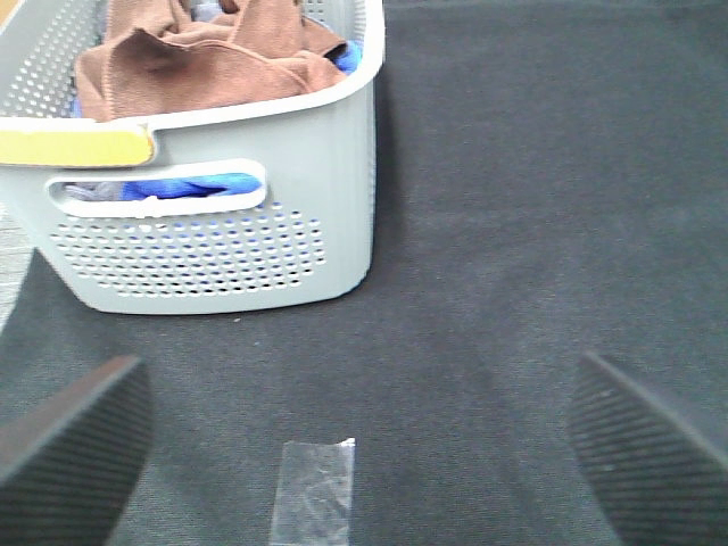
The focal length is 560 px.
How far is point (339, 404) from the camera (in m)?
0.382
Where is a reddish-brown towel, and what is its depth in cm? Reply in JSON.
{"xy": [206, 58], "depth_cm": 45.5}
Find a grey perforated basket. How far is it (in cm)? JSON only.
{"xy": [229, 126], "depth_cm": 28.3}
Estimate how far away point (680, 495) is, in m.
0.086
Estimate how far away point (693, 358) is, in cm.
38.9
